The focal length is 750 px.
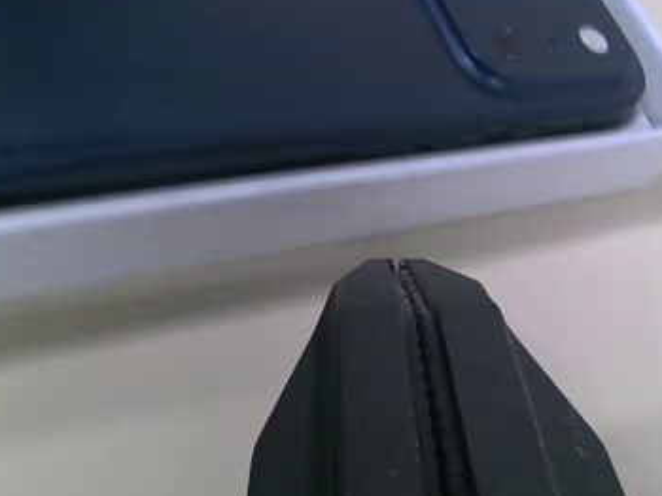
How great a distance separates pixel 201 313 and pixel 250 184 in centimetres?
2.3

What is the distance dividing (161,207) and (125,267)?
0.014 m

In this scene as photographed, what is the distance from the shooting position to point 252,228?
0.113m

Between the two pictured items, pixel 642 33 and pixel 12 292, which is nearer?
pixel 12 292

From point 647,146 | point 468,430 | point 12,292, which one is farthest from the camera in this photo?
point 647,146

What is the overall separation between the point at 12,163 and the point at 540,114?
9.2 cm

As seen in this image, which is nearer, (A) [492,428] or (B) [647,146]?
(A) [492,428]

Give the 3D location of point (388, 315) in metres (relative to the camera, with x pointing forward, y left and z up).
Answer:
(0.076, -0.006, -0.007)

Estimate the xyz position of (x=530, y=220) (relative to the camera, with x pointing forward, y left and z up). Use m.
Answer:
(0.147, -0.039, 0.005)

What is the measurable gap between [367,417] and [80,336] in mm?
57

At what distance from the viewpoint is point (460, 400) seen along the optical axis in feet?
0.218

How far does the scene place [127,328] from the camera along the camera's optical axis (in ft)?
0.367

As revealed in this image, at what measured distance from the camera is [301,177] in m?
0.109

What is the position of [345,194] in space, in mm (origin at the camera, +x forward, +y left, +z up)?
(114, -2, 8)

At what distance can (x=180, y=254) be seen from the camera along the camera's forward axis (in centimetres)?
11.2

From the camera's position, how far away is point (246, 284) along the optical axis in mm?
122

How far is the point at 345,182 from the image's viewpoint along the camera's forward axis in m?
0.112

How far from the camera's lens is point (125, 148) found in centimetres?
10.0

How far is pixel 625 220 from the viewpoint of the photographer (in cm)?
15.5

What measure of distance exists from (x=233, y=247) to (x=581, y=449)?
0.211 ft

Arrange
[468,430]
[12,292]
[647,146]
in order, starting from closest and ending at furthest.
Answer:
1. [468,430]
2. [12,292]
3. [647,146]
